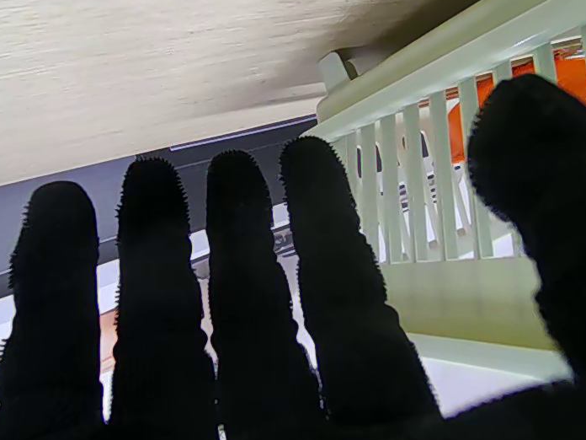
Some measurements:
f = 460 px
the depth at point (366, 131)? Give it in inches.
I'd estimate 11.8 inches.
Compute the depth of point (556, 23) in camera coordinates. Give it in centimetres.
The camera is 19.3 centimetres from point (556, 23).
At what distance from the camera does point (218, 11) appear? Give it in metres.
Looks like 0.217 metres.
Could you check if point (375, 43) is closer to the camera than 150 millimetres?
no
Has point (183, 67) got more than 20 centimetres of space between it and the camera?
yes
